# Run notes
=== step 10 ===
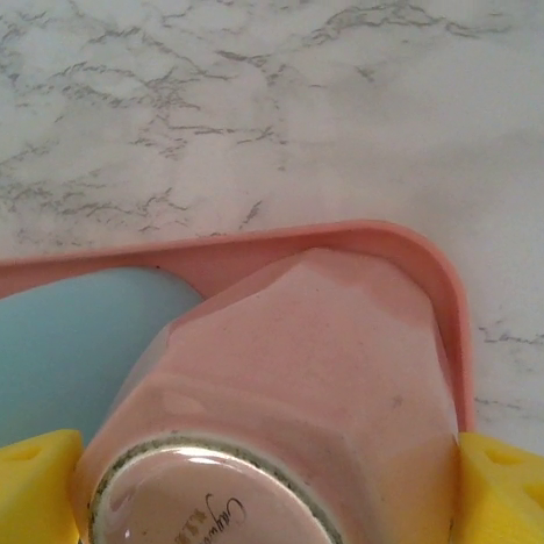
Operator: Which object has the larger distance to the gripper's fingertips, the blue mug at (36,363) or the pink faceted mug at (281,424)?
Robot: the blue mug
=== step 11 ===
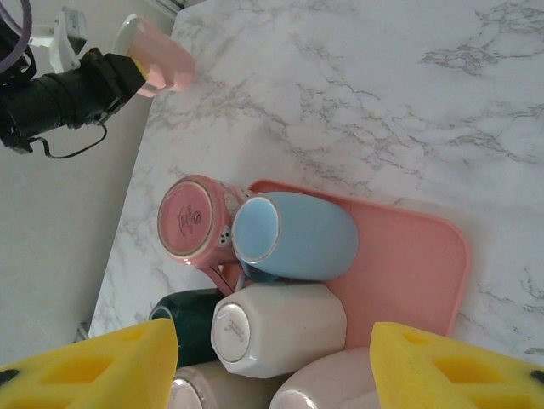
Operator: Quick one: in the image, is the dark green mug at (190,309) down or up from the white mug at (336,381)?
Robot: up
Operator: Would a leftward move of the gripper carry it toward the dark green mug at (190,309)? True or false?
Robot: true
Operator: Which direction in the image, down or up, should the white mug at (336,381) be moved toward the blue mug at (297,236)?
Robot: up
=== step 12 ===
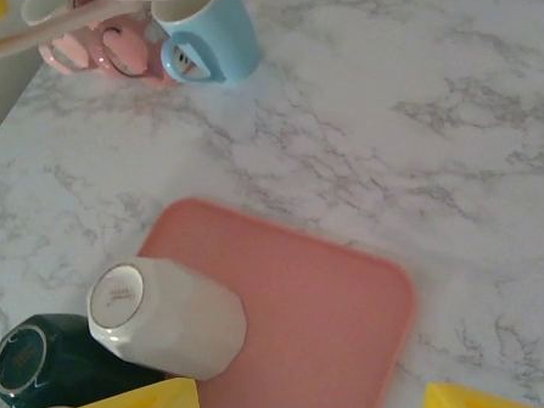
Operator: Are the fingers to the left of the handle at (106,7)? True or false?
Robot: false
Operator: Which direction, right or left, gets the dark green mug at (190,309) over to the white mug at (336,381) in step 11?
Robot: right
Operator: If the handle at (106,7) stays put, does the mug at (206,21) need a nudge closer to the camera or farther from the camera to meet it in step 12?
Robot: closer
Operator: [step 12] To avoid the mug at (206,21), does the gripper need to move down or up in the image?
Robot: down
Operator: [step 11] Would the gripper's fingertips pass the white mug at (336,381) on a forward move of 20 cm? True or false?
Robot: true
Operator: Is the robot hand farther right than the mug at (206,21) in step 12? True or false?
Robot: true
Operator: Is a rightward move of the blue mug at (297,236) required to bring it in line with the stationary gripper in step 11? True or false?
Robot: false
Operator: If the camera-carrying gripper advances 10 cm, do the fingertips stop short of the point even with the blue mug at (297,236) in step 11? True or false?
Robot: true
